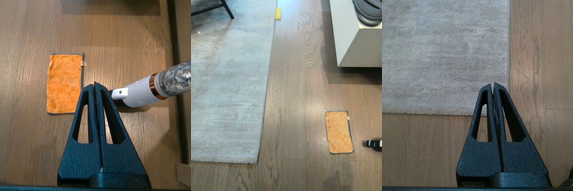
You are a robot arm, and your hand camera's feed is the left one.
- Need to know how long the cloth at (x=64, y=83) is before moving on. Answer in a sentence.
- Measured end to end, the cloth at (x=64, y=83) is approximately 24.6cm.
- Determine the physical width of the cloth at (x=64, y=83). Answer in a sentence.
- To fit around the cloth at (x=64, y=83), the fingers should spread 14.4cm.
